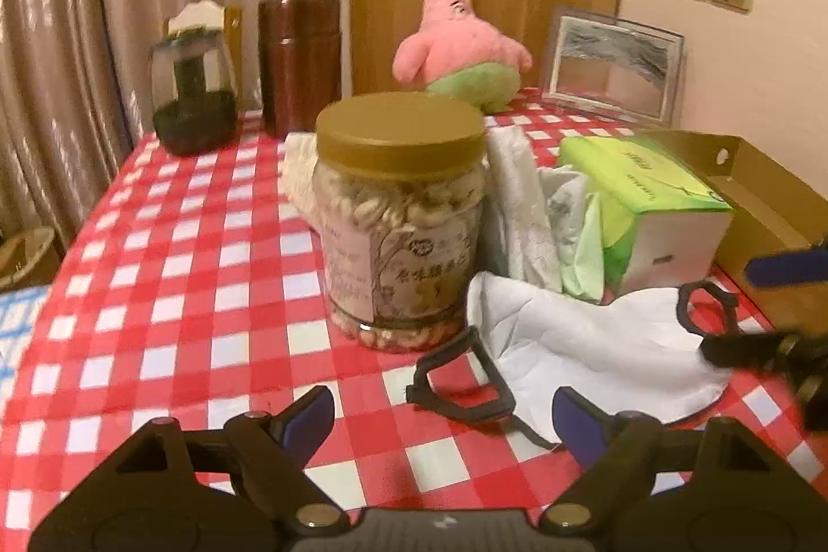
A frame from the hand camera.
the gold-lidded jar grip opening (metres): 0.09
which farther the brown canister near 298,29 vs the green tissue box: brown canister
